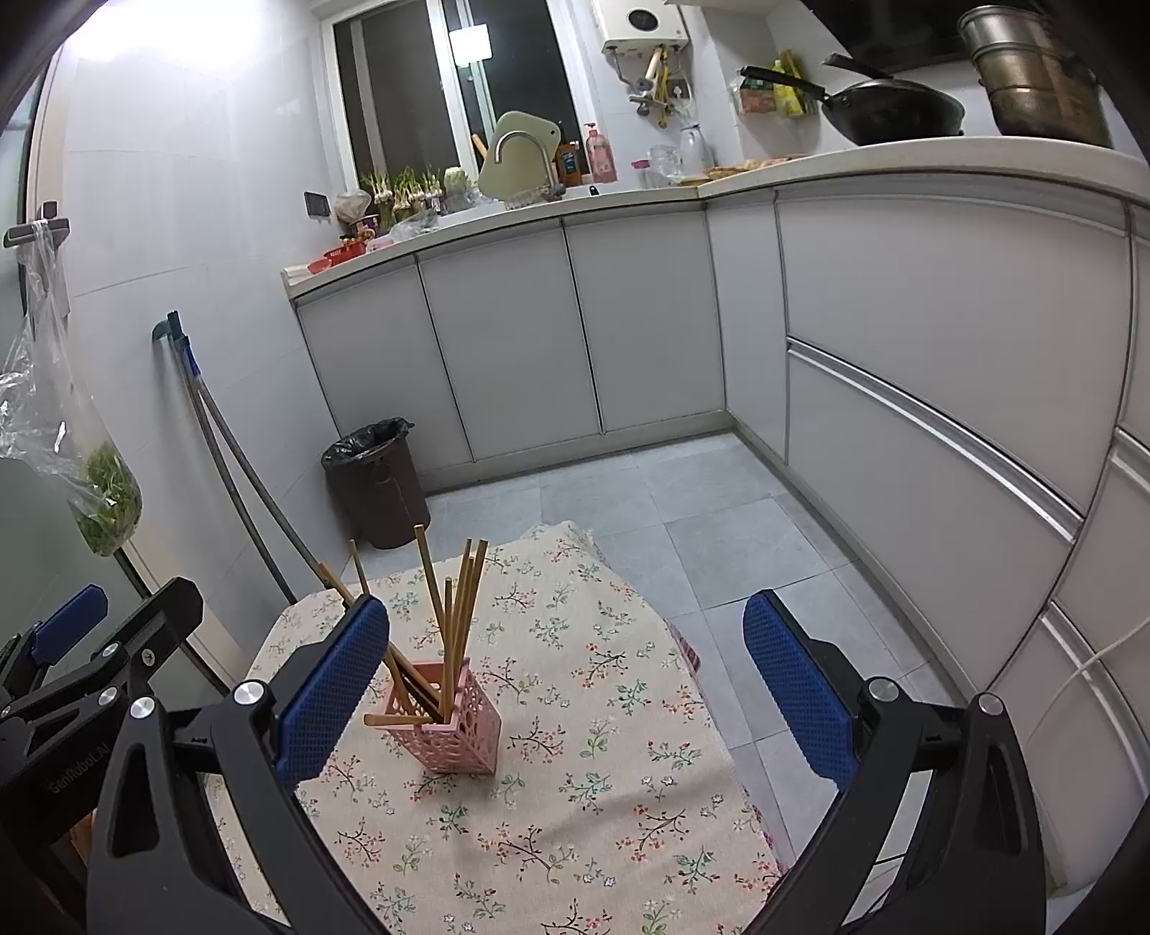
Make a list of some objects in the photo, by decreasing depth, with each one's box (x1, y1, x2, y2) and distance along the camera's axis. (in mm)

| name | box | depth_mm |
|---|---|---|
| clear plastic bag | [388, 209, 438, 243] | 1395 |
| pink soap bottle | [585, 123, 617, 183] | 1377 |
| green cutting board | [478, 111, 562, 201] | 1241 |
| black trash can | [321, 418, 431, 549] | 1064 |
| pink plastic basket | [379, 660, 502, 775] | 316 |

